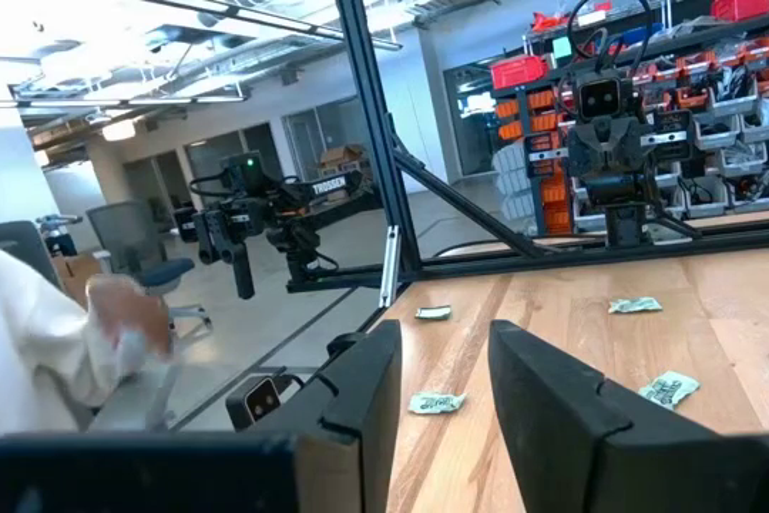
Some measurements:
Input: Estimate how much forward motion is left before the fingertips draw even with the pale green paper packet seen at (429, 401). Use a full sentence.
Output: The pale green paper packet seen at (429, 401) is 27.8 cm ahead.
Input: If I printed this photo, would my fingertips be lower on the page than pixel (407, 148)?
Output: Yes.
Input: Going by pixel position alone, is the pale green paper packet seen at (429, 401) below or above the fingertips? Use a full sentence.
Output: In the frame, the pale green paper packet seen at (429, 401) is below the fingertips.
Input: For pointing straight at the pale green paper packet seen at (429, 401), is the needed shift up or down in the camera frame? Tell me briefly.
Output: In the picture, down.
